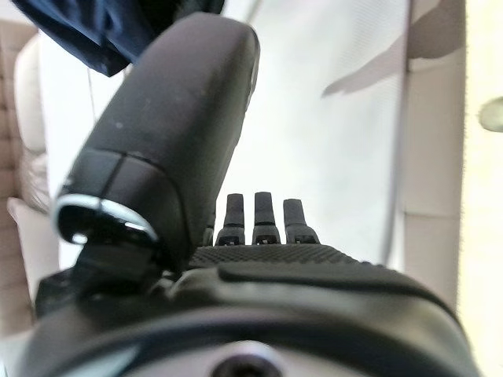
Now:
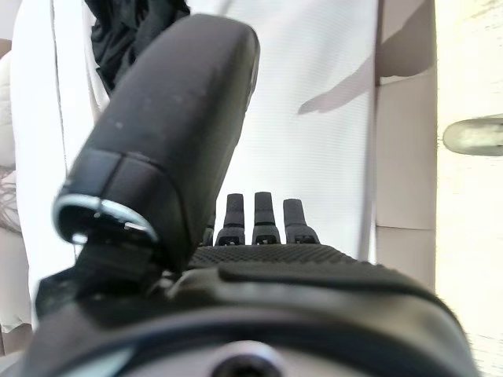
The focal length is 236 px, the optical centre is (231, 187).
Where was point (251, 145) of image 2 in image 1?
[271, 133]
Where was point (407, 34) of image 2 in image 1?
[439, 12]
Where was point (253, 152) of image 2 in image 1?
[274, 140]
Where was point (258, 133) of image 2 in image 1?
[279, 120]
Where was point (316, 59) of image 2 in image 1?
[342, 38]
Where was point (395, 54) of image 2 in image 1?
[426, 33]
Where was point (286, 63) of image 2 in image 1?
[310, 43]
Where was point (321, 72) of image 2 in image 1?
[347, 53]
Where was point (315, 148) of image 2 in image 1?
[340, 135]
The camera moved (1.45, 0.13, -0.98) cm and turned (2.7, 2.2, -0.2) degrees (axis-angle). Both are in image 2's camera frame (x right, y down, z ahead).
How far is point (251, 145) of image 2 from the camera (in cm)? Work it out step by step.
In image 1: (271, 133)
Lens distortion: small
Corrected for the turn = (271, 133) rotated by (-2.7, -2.2, 0.2) degrees = (262, 145)
Shift in x = 262 − 251 = 11 px
Pixels from centre = 262 − 231 = 31 px
Depth = (focal length × move right − pixels from centre × move ahead) / shift = (236 × 1.45 − 31 × (-0.98)) / 11 = (342.2 − (-30.38)) / 11 = 372.58 / 11 = 33.9 cm
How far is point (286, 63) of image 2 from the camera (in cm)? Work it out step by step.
In image 1: (310, 43)
Lens distortion: small
Corrected for the turn = (310, 43) rotated by (-2.7, -2.2, 0.2) degrees = (299, 60)
Shift in x = 299 − 286 = 13 px
Pixels from centre = 299 − 231 = 68 px
Depth = (focal length × move right − pixels from centre × move ahead) / shift = (236 × 1.45 − 68 × (-0.98)) / 13 = (342.2 − (-66.64)) / 13 = 408.84 / 13 = 31.4 cm
